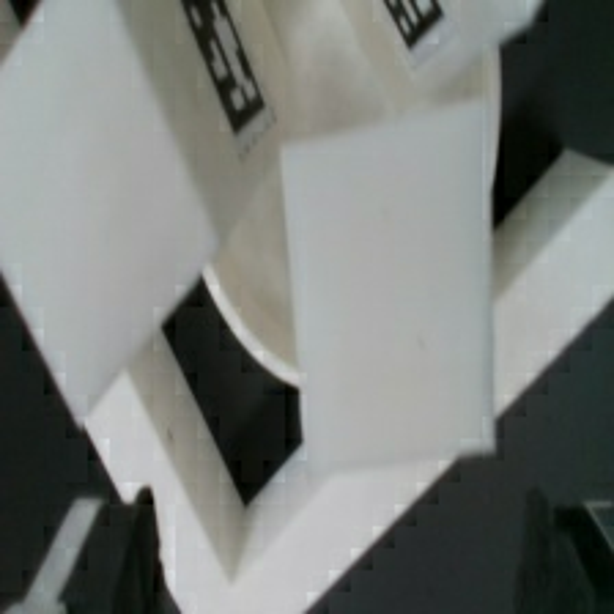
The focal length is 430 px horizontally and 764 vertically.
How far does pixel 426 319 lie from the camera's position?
3.24 inches

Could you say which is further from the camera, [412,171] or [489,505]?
[489,505]

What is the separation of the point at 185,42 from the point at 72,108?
0.082 ft

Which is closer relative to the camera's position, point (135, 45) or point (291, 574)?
point (135, 45)

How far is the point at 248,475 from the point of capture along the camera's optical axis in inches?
7.45

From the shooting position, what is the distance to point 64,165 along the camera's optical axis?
81mm

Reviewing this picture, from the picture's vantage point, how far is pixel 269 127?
4.71 inches

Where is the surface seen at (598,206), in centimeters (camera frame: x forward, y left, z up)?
(13.7, -9.1, 1.7)

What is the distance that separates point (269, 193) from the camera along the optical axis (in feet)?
0.527

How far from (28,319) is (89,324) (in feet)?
0.039

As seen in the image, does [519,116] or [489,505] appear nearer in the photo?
[519,116]

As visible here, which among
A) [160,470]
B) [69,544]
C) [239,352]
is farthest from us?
[239,352]

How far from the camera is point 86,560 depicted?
0.226ft

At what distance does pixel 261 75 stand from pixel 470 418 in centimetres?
7.9

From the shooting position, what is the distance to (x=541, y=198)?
0.158 meters

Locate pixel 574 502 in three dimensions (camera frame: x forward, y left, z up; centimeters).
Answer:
(18.8, -11.4, -4.9)

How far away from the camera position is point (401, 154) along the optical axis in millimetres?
78

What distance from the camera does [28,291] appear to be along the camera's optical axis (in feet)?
0.277

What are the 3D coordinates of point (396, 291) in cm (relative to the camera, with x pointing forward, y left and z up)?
(8.2, -1.6, 0.1)

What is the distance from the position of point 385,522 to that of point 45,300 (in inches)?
4.56

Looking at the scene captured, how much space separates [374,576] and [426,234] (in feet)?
0.456

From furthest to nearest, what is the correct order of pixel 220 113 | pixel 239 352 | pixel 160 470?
pixel 239 352
pixel 160 470
pixel 220 113

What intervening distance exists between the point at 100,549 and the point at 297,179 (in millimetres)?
48
